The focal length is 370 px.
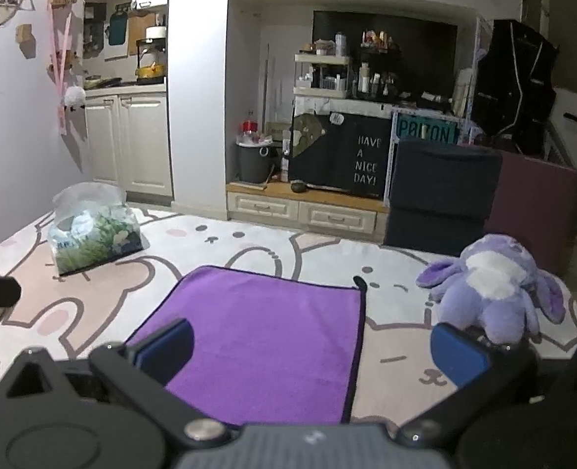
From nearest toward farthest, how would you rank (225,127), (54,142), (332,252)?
1. (332,252)
2. (54,142)
3. (225,127)

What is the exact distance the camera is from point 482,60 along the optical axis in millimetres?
1588

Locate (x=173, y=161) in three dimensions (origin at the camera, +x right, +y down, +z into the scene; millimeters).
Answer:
(-806, -512, 2460)

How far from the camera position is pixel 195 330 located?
18.71 inches

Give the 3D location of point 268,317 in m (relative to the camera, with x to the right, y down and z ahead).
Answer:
(-0.028, 0.116, 0.507)

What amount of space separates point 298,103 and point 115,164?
153.1cm

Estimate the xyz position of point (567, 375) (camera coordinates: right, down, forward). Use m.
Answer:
(0.065, 0.033, 0.063)

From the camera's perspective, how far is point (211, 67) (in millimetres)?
2080

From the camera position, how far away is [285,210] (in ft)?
7.76

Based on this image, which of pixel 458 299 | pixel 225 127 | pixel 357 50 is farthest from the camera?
pixel 225 127

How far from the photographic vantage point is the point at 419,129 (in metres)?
1.92

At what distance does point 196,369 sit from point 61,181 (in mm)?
1092

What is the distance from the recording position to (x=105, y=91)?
7.790 feet

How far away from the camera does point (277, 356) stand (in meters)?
0.44

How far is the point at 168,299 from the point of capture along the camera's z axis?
1.739ft

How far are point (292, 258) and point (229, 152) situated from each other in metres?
1.86

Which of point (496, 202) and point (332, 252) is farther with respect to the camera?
point (496, 202)

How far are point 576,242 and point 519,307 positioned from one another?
2.08 meters

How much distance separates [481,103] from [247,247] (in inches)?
65.12

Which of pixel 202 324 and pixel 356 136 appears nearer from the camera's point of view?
pixel 202 324

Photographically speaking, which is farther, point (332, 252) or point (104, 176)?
point (104, 176)

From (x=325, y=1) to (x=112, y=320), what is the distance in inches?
87.09

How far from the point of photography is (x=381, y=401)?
379mm
